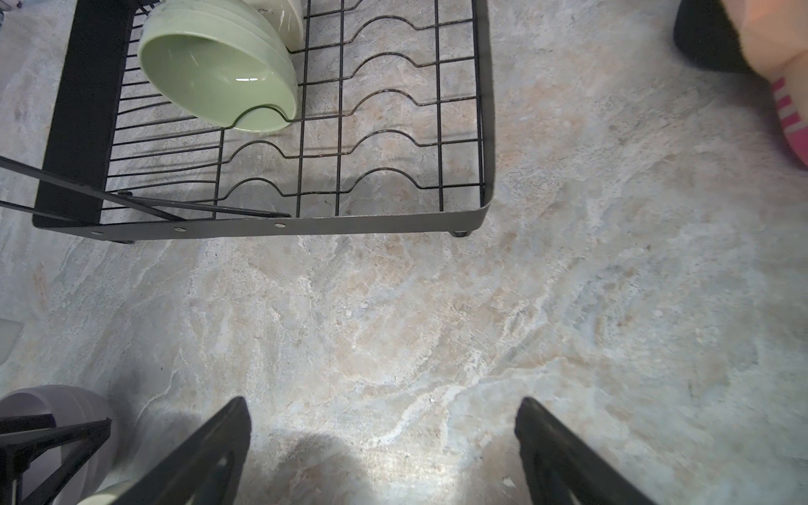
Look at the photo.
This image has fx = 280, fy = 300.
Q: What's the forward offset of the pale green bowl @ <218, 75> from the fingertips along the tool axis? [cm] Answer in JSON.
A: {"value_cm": 24.1}
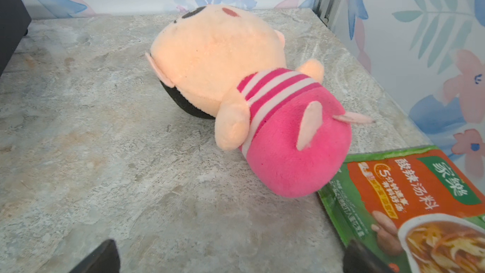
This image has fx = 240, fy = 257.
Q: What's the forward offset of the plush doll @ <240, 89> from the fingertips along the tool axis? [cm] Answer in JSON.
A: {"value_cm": 11.0}
